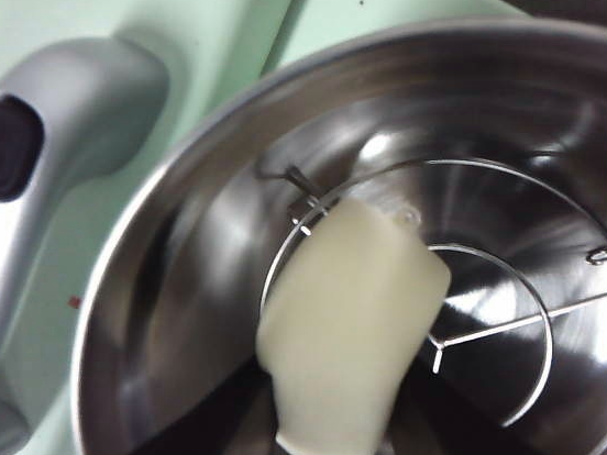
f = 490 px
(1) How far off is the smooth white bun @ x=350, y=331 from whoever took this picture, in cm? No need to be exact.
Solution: 10 cm
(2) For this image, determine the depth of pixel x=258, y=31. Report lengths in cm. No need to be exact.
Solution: 14 cm
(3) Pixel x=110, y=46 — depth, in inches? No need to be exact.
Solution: 5 in
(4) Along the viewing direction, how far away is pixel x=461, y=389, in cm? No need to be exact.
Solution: 15 cm
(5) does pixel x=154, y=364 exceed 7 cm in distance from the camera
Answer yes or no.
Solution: yes
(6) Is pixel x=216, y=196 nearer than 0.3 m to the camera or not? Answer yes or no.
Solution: yes
